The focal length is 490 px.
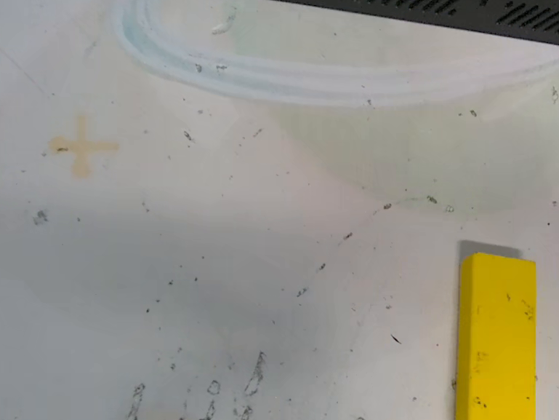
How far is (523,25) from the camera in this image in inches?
9.30

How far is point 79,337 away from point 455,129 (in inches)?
6.90

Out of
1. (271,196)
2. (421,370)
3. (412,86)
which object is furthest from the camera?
(412,86)

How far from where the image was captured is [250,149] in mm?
219

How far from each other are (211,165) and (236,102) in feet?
0.09

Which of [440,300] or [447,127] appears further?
[447,127]

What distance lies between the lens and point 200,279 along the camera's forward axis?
200 millimetres

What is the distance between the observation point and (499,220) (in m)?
0.21

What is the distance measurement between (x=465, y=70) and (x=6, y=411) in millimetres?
229

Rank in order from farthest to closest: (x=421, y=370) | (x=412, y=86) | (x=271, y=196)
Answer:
(x=412, y=86)
(x=271, y=196)
(x=421, y=370)

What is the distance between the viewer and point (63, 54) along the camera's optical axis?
0.23 m

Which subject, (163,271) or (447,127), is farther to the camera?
(447,127)

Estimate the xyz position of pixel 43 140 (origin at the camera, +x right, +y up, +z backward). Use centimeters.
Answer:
(-8.5, 2.1, -21.7)

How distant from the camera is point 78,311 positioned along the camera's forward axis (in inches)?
7.70

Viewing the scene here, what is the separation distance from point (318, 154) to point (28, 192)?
11.0 centimetres

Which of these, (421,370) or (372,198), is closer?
(421,370)

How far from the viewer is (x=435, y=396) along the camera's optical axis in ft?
0.61

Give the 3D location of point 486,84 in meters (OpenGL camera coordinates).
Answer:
(0.100, 0.056, -0.235)

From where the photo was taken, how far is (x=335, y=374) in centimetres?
18.8

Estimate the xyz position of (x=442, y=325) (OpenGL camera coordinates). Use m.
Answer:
(0.069, -0.046, -0.196)

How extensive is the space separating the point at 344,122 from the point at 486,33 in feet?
0.29

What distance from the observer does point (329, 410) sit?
0.602ft

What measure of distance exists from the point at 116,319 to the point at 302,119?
0.348 ft
